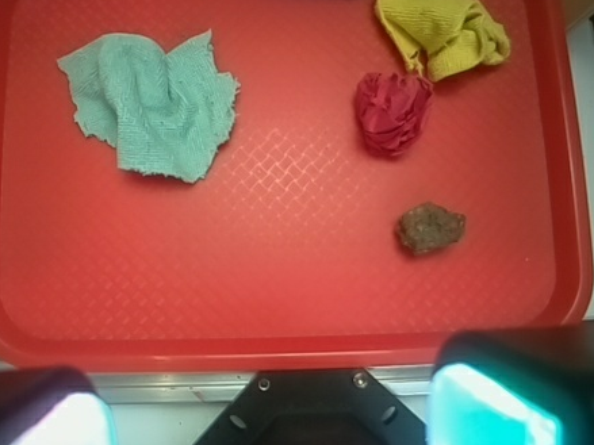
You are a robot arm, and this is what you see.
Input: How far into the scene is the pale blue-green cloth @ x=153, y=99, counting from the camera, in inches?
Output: Maybe 11.8 in.
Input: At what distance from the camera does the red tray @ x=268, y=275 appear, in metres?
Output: Roughly 0.304 m.
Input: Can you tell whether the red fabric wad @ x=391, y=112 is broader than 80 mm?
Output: no
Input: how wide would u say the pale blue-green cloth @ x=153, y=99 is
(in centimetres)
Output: I'd put it at 11.4 cm.
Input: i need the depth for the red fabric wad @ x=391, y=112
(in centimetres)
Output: It's roughly 28.3 cm from the lens.
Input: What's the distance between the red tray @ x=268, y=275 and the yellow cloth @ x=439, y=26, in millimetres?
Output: Around 198 mm, point to point.
